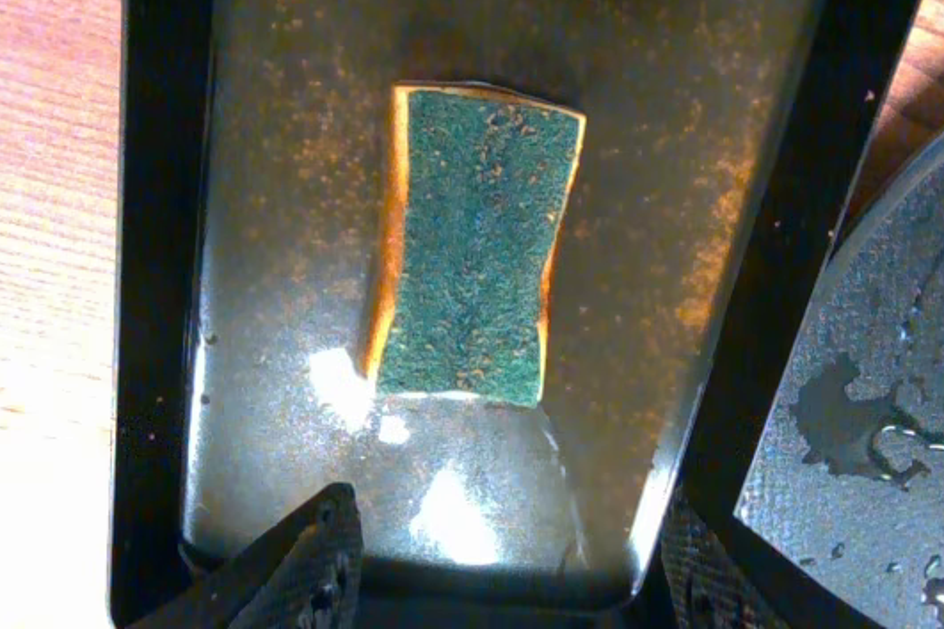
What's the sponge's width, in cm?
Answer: ~4.9cm
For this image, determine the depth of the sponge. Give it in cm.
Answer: ~15.4cm
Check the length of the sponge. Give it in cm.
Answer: ~8.8cm
